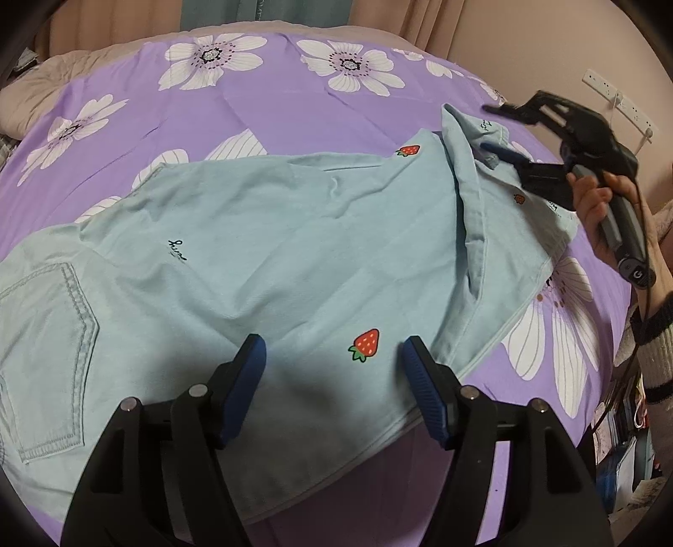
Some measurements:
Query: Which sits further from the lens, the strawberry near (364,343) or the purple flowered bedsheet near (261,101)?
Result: the purple flowered bedsheet
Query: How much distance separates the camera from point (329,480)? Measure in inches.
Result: 3.1 in
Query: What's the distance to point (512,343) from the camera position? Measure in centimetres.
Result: 13.2 cm
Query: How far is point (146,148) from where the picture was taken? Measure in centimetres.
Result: 18.3 cm
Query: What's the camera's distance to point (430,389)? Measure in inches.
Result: 3.1 in
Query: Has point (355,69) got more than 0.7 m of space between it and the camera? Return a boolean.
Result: false
